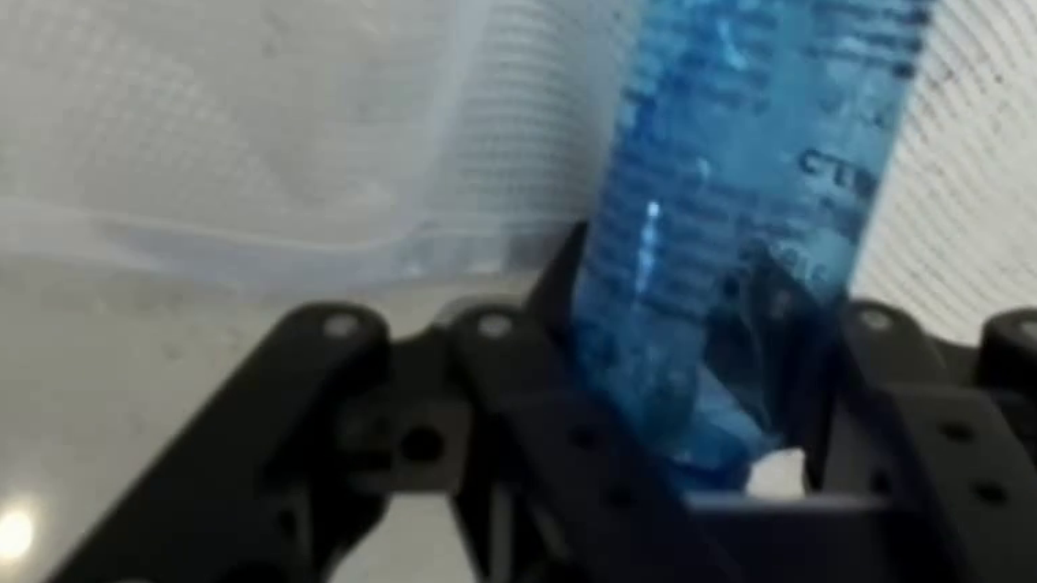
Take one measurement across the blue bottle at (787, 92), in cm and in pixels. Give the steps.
Actual size ≈ 3.3 cm
Opposite edges: (634, 47), (897, 125)
Size in pixels = sqrt((897 - 634)^2 + (125 - 47)^2) = 274 px
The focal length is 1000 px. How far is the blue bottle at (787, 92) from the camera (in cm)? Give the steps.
Depth = focal length * actual size / size in pixels = 1000 * 3.3 / 274 = 12.0 cm
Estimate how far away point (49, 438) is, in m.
0.174
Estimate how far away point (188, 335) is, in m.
0.165
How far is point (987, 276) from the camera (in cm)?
18.3
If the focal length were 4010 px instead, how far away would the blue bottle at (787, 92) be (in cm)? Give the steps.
Depth = focal length * actual size / size in pixels = 4010 * 3.3 / 274 = 48.3 cm
